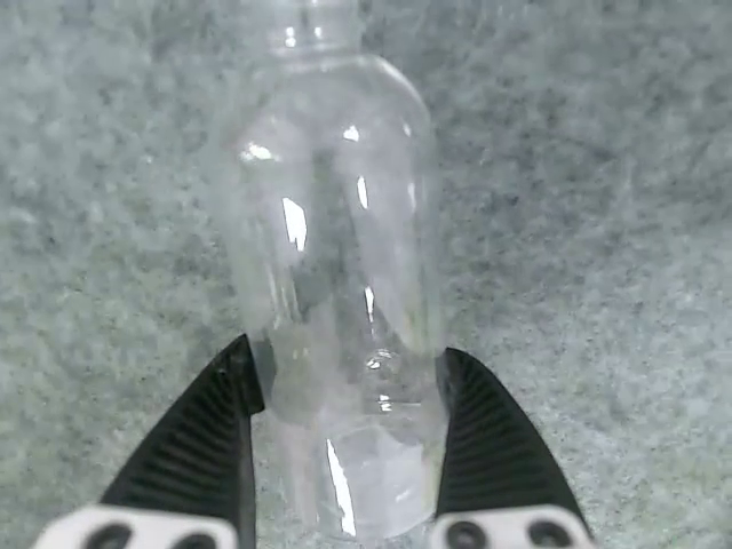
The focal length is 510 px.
Distance of the surface at (652, 471) from the lens?
14.9 cm
How far does the camera sit from the surface at (551, 345)?
13.3 cm
Give me the range from the camera to the surface at (678, 189).
11.5 cm
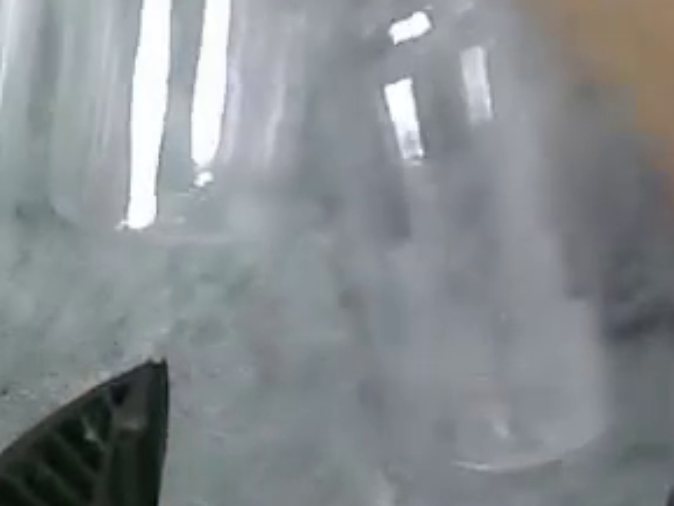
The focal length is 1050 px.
Distance of the surface at (302, 278) from the lens?
21.2 cm
How far does the camera sit from the surface at (15, 197)?
19.8 cm
Give me the range from the camera to the surface at (390, 201).
21.0 cm
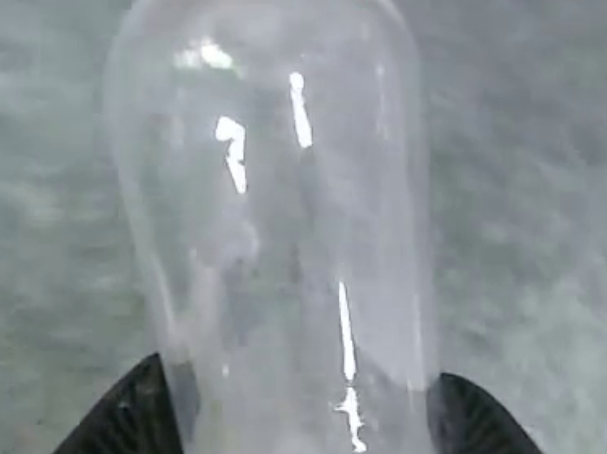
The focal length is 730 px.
Distance of the surface at (64, 248) from the lens?
19.2 cm
How far does the camera sit from the surface at (421, 81)?
19.3 cm
Give me the range from the camera to the surface at (0, 315).
19.4 cm
